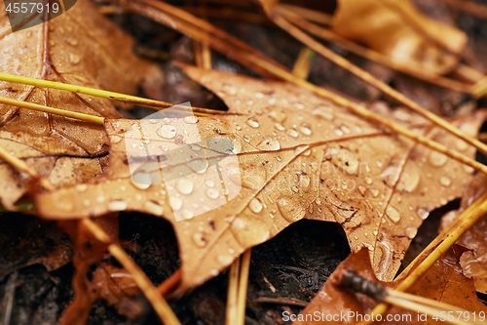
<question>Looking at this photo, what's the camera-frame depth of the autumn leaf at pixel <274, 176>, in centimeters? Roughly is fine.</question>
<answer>Its depth is about 13 cm.</answer>
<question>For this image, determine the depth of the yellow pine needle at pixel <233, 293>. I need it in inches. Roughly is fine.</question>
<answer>5 in, roughly.</answer>
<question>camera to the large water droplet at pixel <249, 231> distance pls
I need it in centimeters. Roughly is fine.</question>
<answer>12 cm.</answer>
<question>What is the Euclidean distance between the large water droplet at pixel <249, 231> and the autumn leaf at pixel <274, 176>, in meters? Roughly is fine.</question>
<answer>Around 0.02 m, point to point.</answer>
